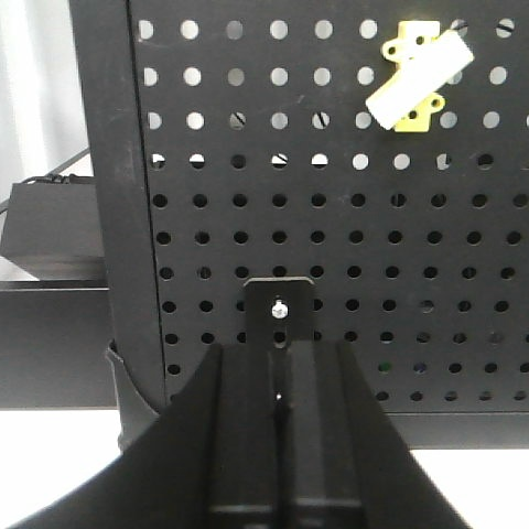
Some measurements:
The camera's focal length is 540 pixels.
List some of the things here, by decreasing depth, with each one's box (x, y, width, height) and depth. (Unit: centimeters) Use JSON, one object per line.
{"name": "yellow plastic part", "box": [381, 21, 64, 111], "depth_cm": 18.3}
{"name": "white rectangular block", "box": [366, 30, 108, 100], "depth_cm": 17.7}
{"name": "black metal bracket", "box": [18, 278, 449, 251], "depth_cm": 8.3}

